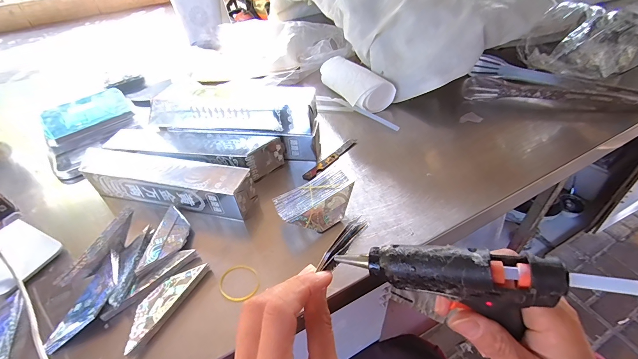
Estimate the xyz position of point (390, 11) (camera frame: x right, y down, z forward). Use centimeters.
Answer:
(10.9, -25.8, 46.1)

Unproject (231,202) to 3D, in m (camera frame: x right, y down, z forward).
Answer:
(-0.092, 0.024, 0.320)

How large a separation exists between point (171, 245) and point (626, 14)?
2.371 ft

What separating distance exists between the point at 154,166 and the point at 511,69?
0.568 m

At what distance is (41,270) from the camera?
0.302 meters

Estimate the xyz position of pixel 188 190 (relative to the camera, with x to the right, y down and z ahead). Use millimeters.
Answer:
(-141, 12, 326)

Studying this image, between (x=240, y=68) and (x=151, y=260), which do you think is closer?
(x=151, y=260)

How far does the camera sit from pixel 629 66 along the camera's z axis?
533 mm

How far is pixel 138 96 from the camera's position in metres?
0.555

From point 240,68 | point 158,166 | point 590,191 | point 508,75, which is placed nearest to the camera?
point 158,166

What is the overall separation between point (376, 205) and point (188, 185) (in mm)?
208

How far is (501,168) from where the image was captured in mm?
611

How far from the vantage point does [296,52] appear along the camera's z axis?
1.977ft

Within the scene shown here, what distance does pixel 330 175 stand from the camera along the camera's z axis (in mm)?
345

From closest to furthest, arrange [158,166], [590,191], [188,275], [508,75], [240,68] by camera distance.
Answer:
[188,275] < [158,166] < [508,75] < [240,68] < [590,191]

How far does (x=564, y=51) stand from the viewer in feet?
1.467

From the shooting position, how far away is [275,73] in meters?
0.554

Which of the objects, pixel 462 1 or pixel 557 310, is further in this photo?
pixel 462 1

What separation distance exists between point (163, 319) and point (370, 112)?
382mm

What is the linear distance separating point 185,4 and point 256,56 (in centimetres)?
19.4

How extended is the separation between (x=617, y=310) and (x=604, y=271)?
17.0 centimetres

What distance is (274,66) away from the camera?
57.4 cm

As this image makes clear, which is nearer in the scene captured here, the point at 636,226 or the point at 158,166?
the point at 158,166
